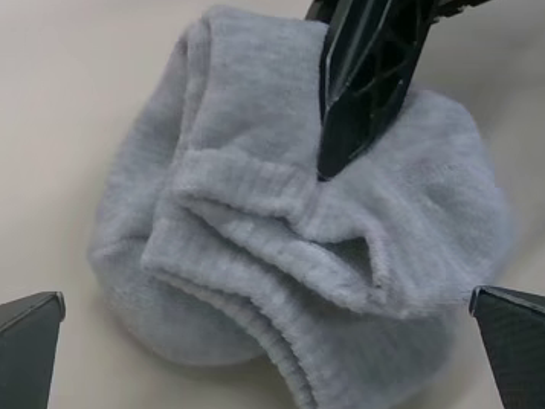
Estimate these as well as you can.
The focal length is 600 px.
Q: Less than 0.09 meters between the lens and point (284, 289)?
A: No
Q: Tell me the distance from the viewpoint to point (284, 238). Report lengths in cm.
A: Around 14.6 centimeters
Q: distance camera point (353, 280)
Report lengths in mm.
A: Around 141 millimeters
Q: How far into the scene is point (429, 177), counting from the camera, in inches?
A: Around 6.3 inches
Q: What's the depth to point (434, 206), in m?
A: Around 0.157 meters
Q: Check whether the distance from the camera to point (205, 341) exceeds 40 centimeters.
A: No
